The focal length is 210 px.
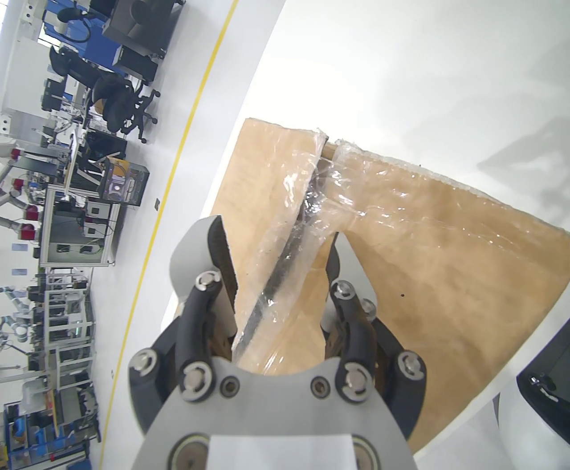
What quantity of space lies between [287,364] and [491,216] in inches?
5.90

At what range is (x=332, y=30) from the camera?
13.41 inches

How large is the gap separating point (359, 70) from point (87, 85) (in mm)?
3297

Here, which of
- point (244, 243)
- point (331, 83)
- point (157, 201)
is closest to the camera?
point (244, 243)

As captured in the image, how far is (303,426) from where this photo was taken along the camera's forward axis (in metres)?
0.054

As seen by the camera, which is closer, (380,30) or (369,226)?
(369,226)

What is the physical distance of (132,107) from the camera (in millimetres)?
2462

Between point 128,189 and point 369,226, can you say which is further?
point 128,189

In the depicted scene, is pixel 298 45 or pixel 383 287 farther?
pixel 298 45

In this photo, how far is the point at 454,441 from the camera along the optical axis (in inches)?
9.63

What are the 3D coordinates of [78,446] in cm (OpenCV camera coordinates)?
(-364.2, 385.0, 332.3)

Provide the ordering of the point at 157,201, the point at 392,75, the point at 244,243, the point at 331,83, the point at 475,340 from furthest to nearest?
the point at 157,201, the point at 331,83, the point at 392,75, the point at 244,243, the point at 475,340

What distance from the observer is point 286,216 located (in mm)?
149

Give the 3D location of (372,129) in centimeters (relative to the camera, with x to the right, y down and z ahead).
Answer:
(13.4, -14.9, 29.1)

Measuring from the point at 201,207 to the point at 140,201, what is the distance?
1.365 metres

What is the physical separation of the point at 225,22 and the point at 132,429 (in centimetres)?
437.3

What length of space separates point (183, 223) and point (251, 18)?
5.595 feet

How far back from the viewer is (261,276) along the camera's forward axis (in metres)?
0.166

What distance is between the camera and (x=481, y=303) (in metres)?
0.091

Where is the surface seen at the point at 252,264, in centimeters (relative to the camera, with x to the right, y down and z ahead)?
(-2.0, 2.3, 17.6)

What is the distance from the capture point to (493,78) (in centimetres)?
20.7

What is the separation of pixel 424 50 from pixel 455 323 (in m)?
0.340

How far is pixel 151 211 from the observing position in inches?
92.01
